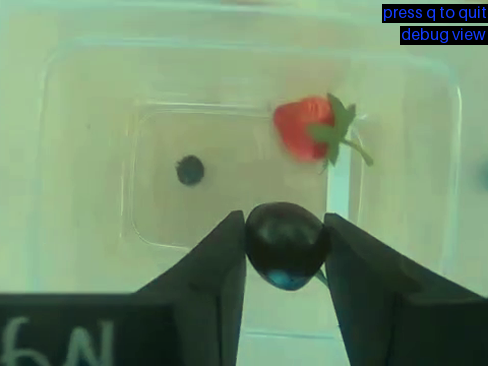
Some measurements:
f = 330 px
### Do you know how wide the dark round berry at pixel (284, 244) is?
Approximately 2.3 centimetres

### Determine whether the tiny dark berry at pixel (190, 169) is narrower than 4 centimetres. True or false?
True

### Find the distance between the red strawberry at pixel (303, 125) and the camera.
Approximately 16.2 centimetres

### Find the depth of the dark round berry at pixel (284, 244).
Approximately 8.9 centimetres

